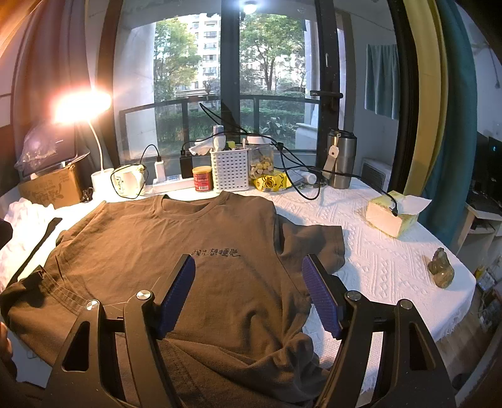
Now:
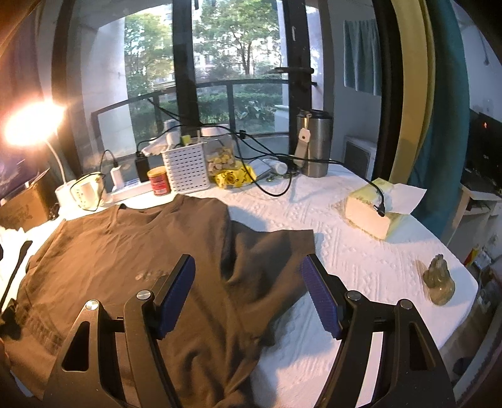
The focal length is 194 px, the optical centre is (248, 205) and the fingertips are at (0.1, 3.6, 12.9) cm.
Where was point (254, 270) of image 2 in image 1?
[300, 249]
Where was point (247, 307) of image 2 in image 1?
[297, 274]
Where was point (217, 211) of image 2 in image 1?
[265, 205]
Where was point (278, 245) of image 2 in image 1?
[316, 235]
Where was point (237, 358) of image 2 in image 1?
[292, 312]
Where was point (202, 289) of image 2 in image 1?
[256, 263]
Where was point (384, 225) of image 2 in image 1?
[396, 224]
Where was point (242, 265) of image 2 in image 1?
[291, 245]
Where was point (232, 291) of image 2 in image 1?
[285, 262]
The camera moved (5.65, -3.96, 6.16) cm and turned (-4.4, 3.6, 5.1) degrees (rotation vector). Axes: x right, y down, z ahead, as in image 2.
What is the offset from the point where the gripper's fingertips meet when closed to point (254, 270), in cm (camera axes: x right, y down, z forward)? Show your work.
Match in image 1: (300, 249)
Lens distortion: small
With the camera's turn undone = (300, 249) rotated by (4.4, -3.6, -5.1) degrees = (289, 229)
Shift in y = 229 − 270 = -41 px
Pixels from centre = 229 − 205 = 24 px
Depth = (focal length × move down − pixels from centre × move ahead) ÷ shift = (194 × (-3.96) − 24 × 6.16) ÷ (-41) = (-768.24 − 147.84) ÷ (-41) = -916.08 ÷ (-41) = 22.3 cm
Right of the camera ≈ 0.7 cm
Down from the camera ≈ 7.8 cm
Offset = (right, down, depth) − fingertips = (0.7, 7.8, 22.3) − (0.1, 3.6, 12.9) = (0.6, 4.2, 9.4) cm
Would the fingertips close on that exact spot? no
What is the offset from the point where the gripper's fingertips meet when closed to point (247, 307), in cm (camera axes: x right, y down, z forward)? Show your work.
Match in image 1: (297, 274)
Lens distortion: too large to triangulate
Depth by eye ≈ 17.9 cm
Right of the camera ≈ -0.1 cm
Down from the camera ≈ 10.4 cm
Offset = (right, down, depth) − fingertips = (-0.1, 10.4, 17.9) − (0.1, 3.6, 12.9) = (-0.2, 6.8, 5.0) cm
Would the fingertips close on that exact spot? no
